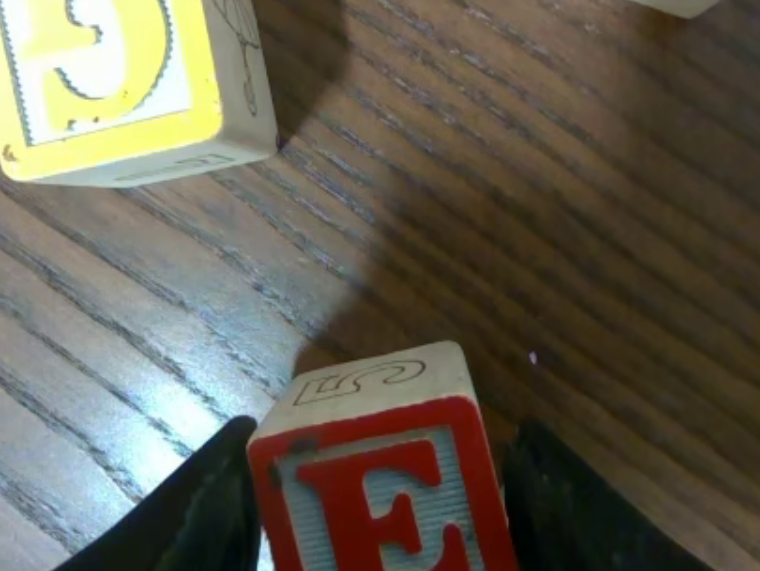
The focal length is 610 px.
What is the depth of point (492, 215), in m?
0.103
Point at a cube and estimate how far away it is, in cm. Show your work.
Pixel: (380, 500)
Edges: (261, 506), (488, 455)
Size in the image = √((488 - 261)² + (506 - 455)²) = 233 px
Physical size ≈ 2.9 cm
Distance = focal length · physical size / size in the image = 610 · 2.9 / 233 = 7.6 cm
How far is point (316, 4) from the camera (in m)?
0.103
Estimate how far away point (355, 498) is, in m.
0.075
